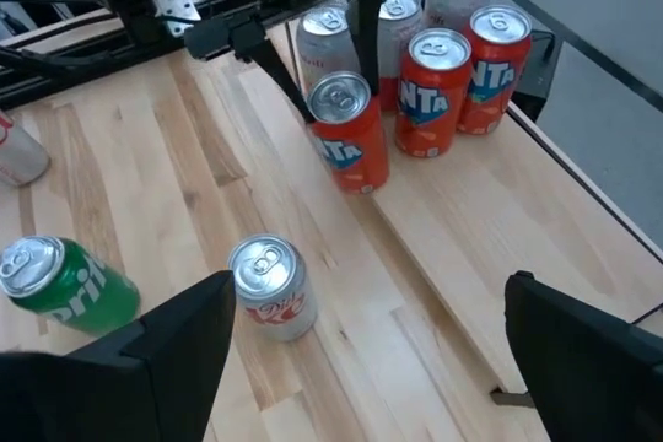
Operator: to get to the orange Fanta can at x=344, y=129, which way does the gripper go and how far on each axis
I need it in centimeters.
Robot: 0.5 left; 1.1 up; 24.6 forward
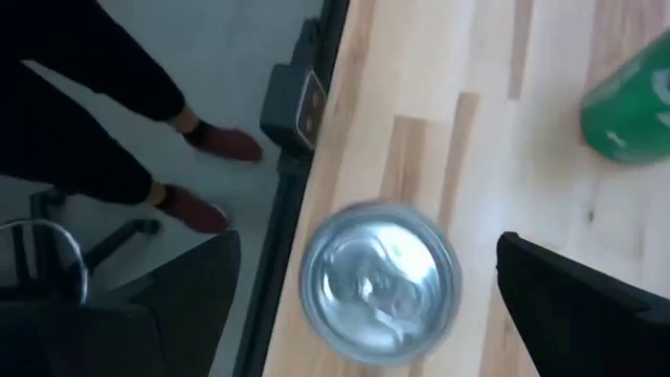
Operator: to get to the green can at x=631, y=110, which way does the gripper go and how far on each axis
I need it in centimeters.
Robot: 16.2 right; 3.2 up; 10.5 forward
